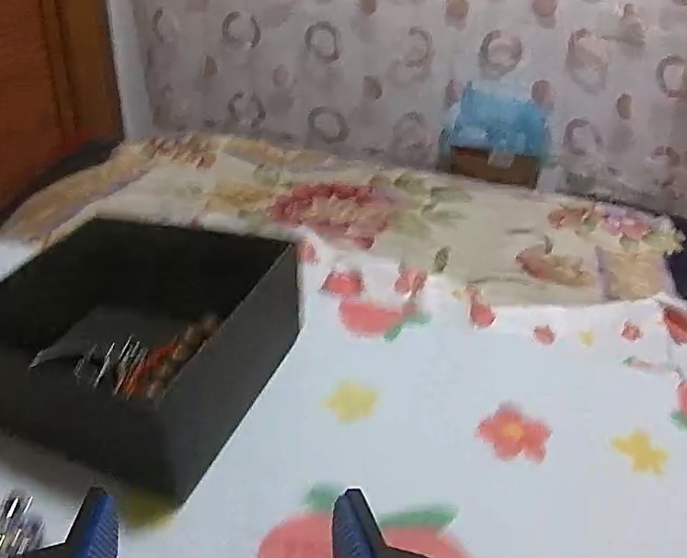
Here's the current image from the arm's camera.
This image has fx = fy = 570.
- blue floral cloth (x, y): Not in view
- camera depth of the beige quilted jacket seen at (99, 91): Not in view
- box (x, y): (135, 431)
